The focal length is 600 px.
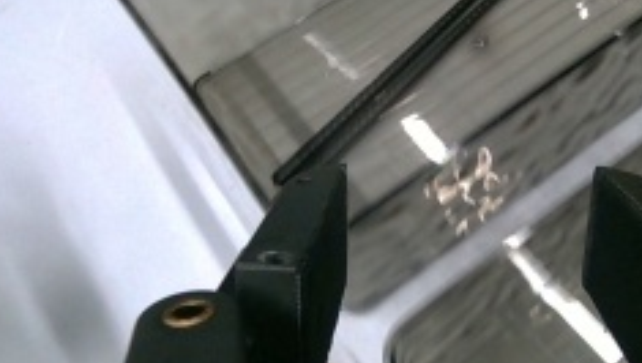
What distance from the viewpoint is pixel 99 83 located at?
32.8cm

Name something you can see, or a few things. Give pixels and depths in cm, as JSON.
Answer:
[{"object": "black chopsticks", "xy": [433, 45], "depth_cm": 28.9}]

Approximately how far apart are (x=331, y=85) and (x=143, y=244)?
0.112 m

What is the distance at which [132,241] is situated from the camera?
277 mm

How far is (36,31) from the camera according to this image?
35.7cm

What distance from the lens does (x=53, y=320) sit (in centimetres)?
26.8

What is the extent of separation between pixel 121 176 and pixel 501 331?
188 millimetres

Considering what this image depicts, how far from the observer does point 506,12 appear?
290mm

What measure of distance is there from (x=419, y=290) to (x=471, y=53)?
12.2cm

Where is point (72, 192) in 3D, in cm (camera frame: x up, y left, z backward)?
(-0.5, 11.4, -29.8)

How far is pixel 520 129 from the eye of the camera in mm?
189

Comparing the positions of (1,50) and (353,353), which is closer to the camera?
(353,353)

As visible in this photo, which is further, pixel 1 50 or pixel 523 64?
pixel 1 50

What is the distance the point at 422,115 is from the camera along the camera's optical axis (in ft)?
0.897

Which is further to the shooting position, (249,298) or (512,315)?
(512,315)

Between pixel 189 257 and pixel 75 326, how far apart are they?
5.3cm

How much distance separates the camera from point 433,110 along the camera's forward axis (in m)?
0.273

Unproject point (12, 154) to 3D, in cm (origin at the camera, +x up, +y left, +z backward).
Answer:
(1.4, 14.9, -31.7)
